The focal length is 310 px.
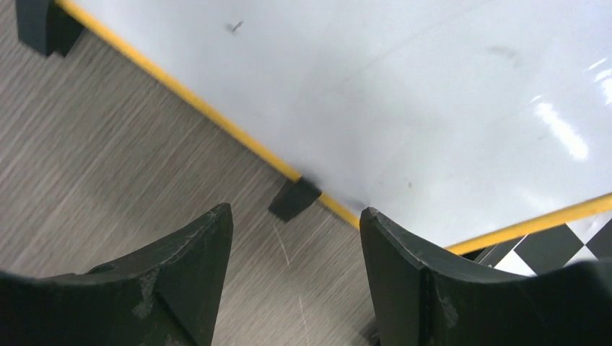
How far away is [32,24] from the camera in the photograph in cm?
15.6

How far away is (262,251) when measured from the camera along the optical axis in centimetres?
19.6

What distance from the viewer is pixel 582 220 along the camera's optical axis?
0.640 feet

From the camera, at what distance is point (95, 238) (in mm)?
182

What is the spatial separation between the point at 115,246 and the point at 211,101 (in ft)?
0.341

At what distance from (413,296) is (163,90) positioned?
0.534 feet

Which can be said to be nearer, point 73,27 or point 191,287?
point 191,287

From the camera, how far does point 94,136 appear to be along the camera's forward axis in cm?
17.3

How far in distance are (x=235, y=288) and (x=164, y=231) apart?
0.056m

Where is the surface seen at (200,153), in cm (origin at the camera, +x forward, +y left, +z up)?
(18.1, 5.9, 1.3)

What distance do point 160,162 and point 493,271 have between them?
0.169 meters

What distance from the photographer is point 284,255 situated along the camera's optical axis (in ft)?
0.649

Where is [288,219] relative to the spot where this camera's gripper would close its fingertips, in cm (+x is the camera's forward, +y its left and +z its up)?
(4.3, 0.6, -0.8)

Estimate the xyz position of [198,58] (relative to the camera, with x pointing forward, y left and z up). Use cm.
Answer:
(16.6, 5.6, 6.4)

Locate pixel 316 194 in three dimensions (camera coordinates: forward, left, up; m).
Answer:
(0.183, -0.008, -0.011)

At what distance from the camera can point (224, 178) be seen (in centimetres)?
18.5

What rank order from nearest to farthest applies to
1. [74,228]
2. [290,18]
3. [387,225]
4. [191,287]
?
1. [191,287]
2. [387,225]
3. [290,18]
4. [74,228]

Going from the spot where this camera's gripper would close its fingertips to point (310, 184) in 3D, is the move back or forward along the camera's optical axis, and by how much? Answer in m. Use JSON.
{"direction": "forward", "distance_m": 0.032}

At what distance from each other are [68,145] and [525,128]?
0.788ft

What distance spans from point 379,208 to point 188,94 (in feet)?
0.415

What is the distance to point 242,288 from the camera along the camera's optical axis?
19.8 cm

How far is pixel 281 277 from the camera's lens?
7.87 inches

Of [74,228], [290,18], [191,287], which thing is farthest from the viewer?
[74,228]

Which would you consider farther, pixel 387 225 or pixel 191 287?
pixel 387 225

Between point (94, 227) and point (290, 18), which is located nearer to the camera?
point (290, 18)

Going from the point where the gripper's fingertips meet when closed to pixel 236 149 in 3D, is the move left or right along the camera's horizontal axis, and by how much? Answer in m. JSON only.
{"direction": "left", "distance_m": 0.036}

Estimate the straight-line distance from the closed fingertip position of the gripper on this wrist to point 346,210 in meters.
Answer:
0.048
